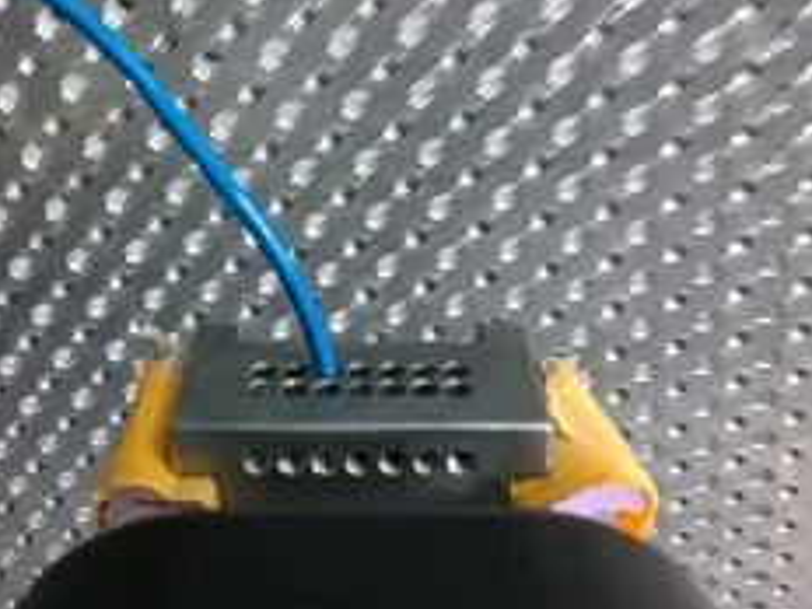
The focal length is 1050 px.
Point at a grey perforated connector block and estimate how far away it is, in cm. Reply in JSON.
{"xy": [414, 432], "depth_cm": 12.0}
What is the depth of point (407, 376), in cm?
12.9
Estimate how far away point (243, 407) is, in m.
0.12
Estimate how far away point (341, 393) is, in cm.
12.6
